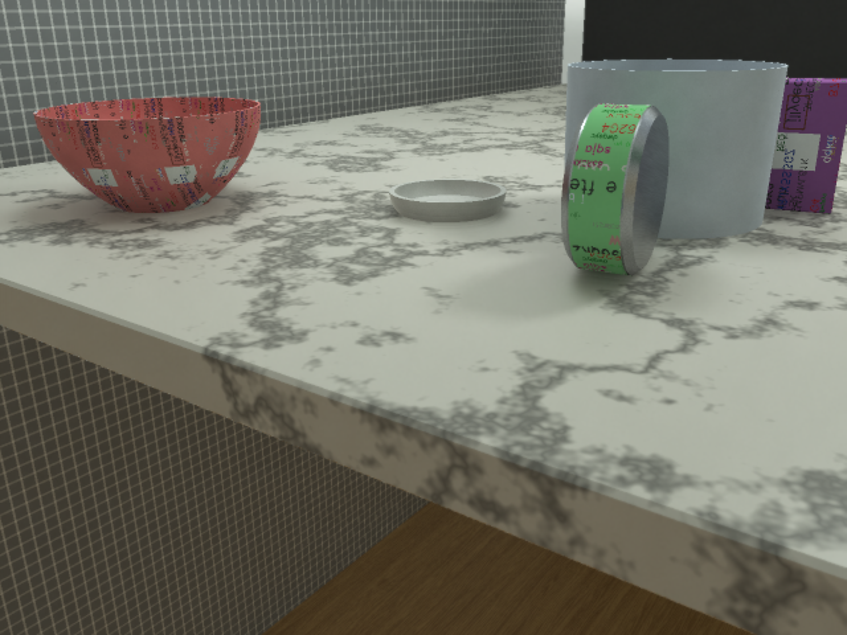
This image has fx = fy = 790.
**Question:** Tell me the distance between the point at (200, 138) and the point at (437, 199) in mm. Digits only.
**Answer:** 169

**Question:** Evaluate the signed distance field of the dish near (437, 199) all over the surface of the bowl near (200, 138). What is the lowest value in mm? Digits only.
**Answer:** 106

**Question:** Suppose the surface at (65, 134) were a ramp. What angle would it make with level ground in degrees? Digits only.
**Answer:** 80

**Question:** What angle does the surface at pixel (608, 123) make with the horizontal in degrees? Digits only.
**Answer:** 32

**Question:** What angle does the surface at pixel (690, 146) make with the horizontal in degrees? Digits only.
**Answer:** 89

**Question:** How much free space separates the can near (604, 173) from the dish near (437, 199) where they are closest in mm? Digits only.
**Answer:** 93

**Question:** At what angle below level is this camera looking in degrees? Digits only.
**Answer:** 21

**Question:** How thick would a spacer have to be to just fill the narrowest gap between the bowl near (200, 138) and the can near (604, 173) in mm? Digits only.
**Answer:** 249

